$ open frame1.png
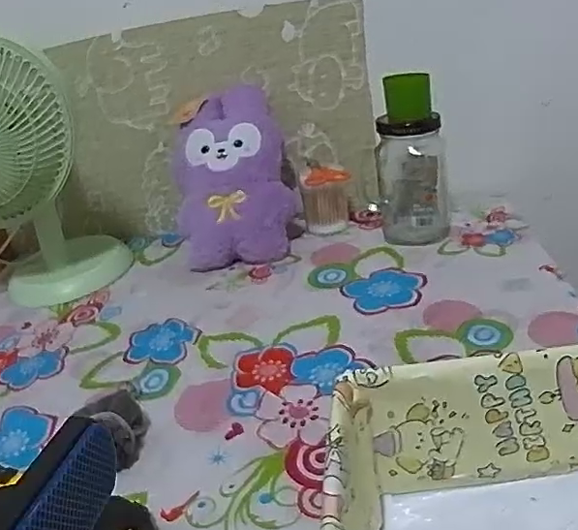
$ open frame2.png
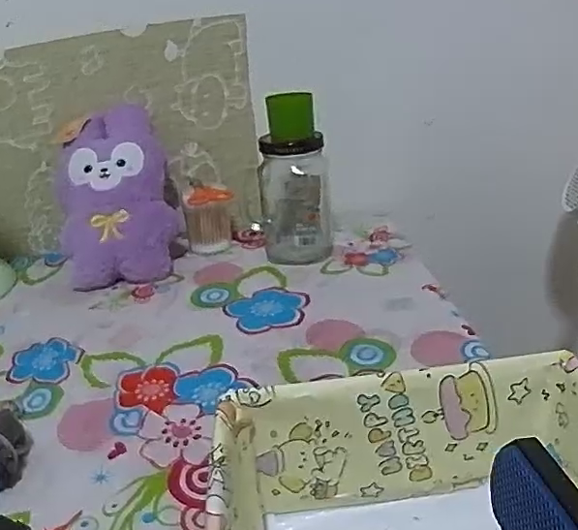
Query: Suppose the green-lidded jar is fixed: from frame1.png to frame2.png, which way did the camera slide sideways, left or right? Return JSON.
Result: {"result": "right"}
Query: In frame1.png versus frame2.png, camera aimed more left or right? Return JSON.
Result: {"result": "left"}
